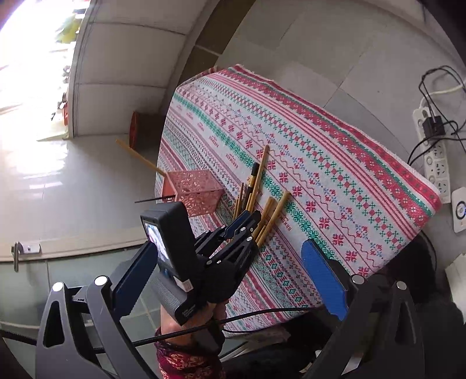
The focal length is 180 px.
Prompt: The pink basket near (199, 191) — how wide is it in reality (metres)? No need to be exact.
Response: About 0.09m across.

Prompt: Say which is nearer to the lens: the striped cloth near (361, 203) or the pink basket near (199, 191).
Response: The striped cloth is closer.

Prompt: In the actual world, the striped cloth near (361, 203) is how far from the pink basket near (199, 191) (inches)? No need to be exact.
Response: My estimate is 10in.

